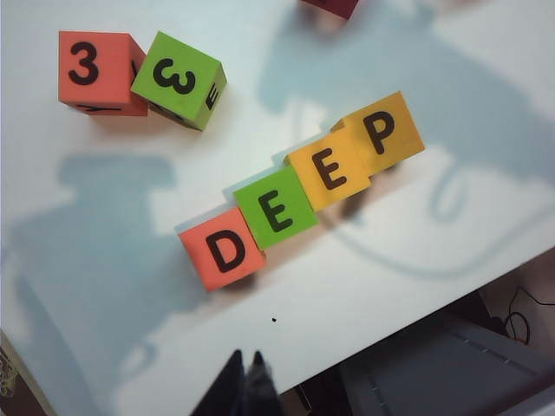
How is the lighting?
Bright, with soft bluish shadows

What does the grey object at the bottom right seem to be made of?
It seems to be made of plastic.

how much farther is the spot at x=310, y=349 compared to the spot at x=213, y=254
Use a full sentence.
The range offset of the spot at x=310, y=349 beyond the spot at x=213, y=254 is 0.059 m.

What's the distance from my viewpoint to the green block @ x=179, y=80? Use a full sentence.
The range from the camera to the green block @ x=179, y=80 is 0.293 m.

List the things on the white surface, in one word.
Blocks

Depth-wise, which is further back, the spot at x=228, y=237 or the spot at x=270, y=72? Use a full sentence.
Given the spot at x=228, y=237 and the spot at x=270, y=72, the farther one from the lens is the spot at x=270, y=72.

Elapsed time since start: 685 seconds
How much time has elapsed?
685 seconds

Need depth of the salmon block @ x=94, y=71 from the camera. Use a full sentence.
The image puts the salmon block @ x=94, y=71 at a depth of 0.289 m.

